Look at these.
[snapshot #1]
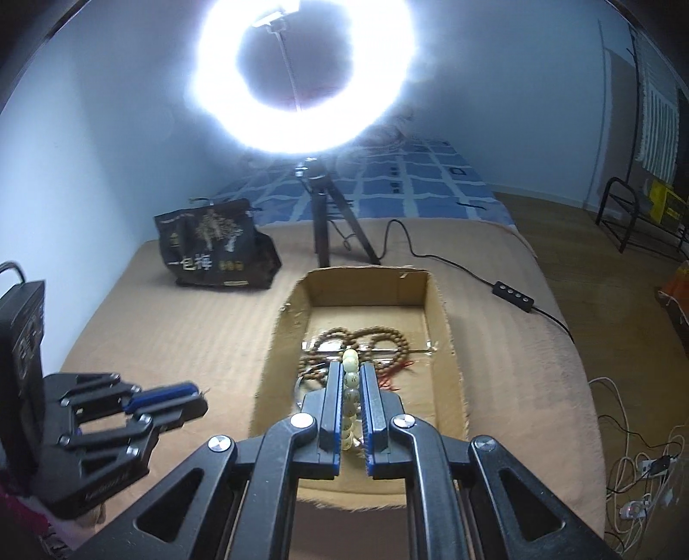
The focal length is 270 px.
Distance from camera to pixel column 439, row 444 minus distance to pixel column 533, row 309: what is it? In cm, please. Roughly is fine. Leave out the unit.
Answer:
-26
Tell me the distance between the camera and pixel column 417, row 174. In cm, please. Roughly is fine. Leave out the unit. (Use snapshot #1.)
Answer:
79
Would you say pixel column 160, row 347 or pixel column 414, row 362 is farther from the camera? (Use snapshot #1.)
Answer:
pixel column 160, row 347
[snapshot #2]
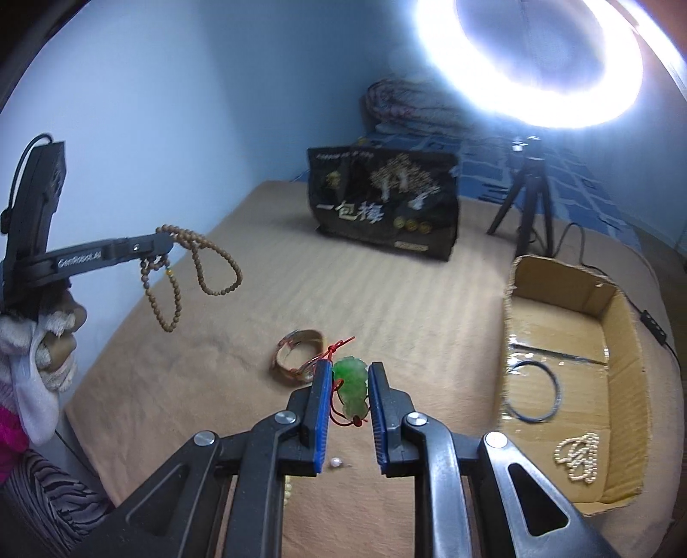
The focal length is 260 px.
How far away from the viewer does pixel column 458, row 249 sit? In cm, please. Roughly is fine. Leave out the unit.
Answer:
37
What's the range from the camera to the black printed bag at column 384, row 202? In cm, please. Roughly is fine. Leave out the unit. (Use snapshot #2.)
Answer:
36
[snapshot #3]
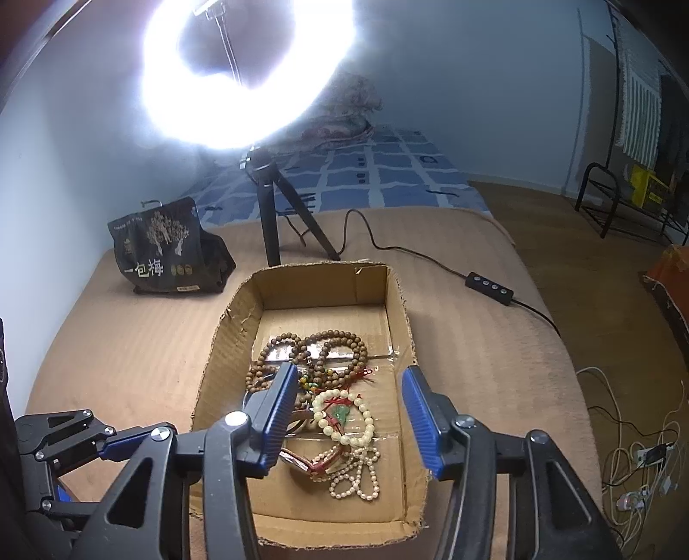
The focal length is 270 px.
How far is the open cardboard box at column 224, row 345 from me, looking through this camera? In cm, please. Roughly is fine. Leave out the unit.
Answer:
24
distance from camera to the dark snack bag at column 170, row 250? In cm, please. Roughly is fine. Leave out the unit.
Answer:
34
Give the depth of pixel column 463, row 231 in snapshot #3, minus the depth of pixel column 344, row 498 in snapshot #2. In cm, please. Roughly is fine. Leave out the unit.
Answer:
25
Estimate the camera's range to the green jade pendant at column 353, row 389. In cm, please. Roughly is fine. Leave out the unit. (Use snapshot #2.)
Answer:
11
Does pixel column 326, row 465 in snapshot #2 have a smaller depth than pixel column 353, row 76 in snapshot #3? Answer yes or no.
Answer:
yes
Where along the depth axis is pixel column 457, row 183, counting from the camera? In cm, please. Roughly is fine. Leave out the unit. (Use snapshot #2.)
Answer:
29
